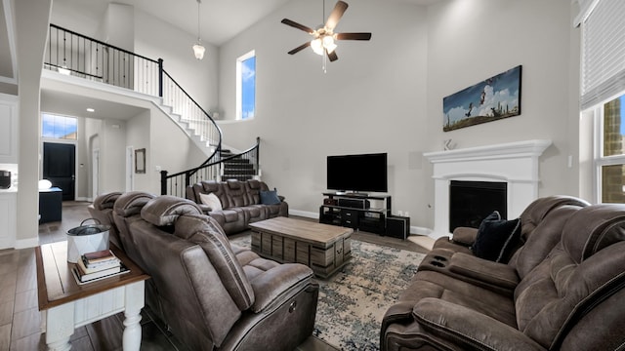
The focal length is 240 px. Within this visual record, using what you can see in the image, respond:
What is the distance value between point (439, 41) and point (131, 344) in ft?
17.1

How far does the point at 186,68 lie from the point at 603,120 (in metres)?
9.68

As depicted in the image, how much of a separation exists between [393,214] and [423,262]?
2945mm

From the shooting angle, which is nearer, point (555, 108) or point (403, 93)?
point (555, 108)

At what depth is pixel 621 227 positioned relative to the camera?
89cm

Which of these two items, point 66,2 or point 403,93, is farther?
point 66,2

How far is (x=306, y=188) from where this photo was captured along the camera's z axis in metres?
6.16

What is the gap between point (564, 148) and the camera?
2715 mm

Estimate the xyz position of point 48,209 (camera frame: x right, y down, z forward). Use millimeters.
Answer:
(-5895, 752, 5453)

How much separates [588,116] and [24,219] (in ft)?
24.2

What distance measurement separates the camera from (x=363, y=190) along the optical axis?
190 inches

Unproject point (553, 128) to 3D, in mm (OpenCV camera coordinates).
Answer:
(2769, -545, 2811)

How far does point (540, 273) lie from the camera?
1.28m

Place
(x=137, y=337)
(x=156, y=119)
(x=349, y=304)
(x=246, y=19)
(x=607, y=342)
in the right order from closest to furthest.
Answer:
1. (x=607, y=342)
2. (x=137, y=337)
3. (x=349, y=304)
4. (x=156, y=119)
5. (x=246, y=19)

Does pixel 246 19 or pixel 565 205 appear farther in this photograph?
pixel 246 19

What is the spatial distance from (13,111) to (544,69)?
7133mm

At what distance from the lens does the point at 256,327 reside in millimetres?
1210

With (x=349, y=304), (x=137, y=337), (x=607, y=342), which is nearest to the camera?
(x=607, y=342)

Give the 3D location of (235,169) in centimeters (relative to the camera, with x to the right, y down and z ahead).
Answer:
(-212, -18, 677)

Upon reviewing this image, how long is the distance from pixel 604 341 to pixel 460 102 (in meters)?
3.78

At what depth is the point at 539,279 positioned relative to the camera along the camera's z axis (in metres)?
1.23

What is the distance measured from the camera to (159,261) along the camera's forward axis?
4.11 feet

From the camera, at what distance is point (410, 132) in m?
4.53
